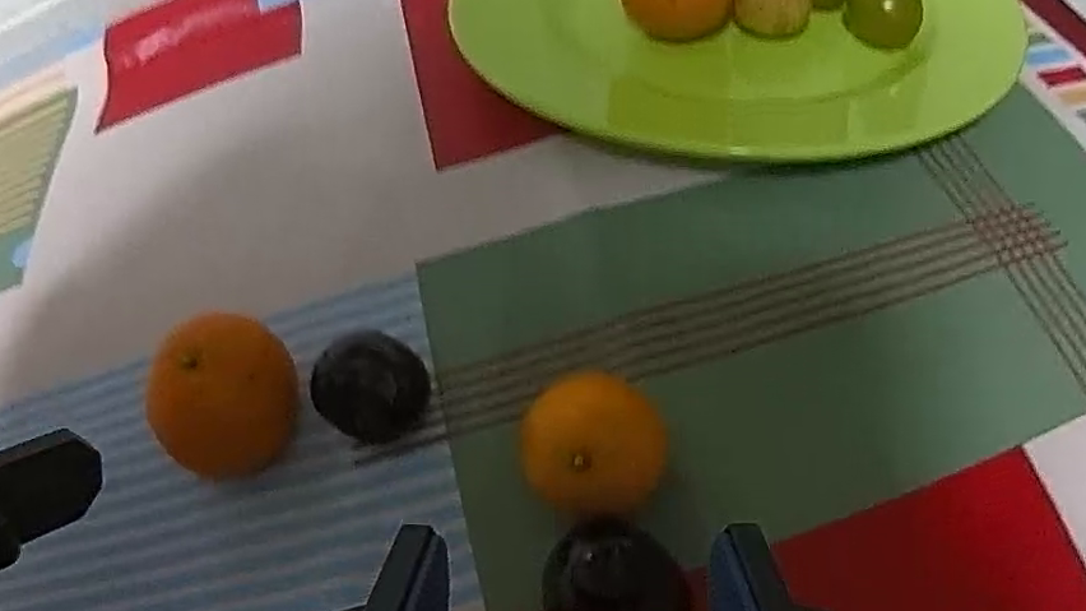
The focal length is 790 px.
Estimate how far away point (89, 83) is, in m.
0.319
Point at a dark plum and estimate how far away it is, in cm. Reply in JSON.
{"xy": [371, 388], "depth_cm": 17.6}
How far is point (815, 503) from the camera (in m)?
0.168
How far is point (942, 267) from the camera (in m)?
0.203
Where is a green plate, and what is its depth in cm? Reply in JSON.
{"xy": [566, 58], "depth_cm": 26.2}
